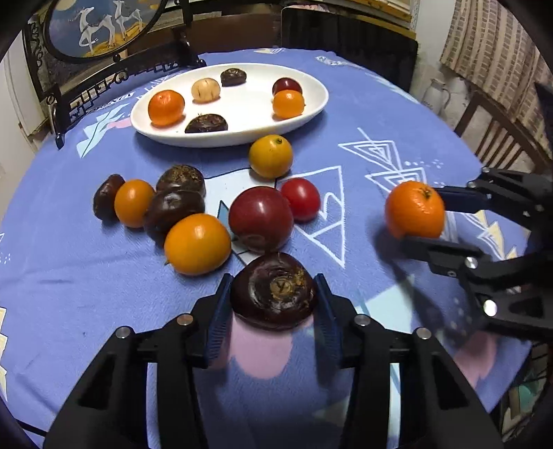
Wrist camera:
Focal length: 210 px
What's the distance from my viewpoint to the dark red tomato near x=260, y=219 (mm)?
Answer:
117mm.
Range to the point at x=251, y=141 (mm)?
Answer:
183mm.
Depth reading at the small red tomato near x=301, y=199 (mm)?
Answer:
142mm.
In terms of distance from the camera, does the white oval plate near x=310, y=113 exceed the yellow-orange fruit near x=271, y=156?
Answer:
Yes.
